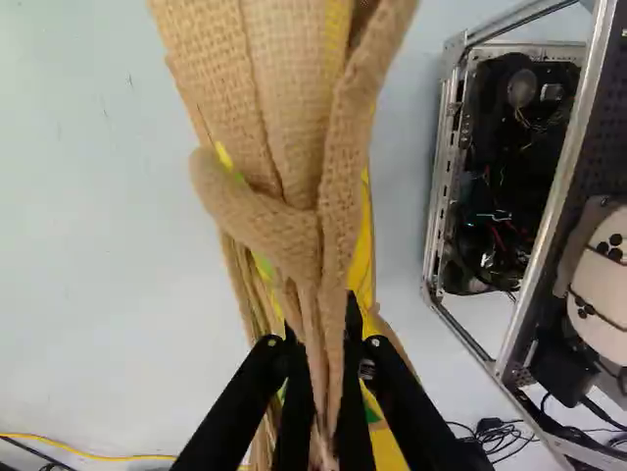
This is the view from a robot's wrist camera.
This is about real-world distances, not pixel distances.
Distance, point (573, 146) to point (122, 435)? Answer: About 1316 millimetres
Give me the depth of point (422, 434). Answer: About 85 millimetres
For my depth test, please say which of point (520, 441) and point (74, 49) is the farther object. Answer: Point (520, 441)
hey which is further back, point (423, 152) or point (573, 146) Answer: Point (423, 152)
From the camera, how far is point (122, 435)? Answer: About 769 millimetres
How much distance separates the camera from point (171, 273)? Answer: About 554 millimetres
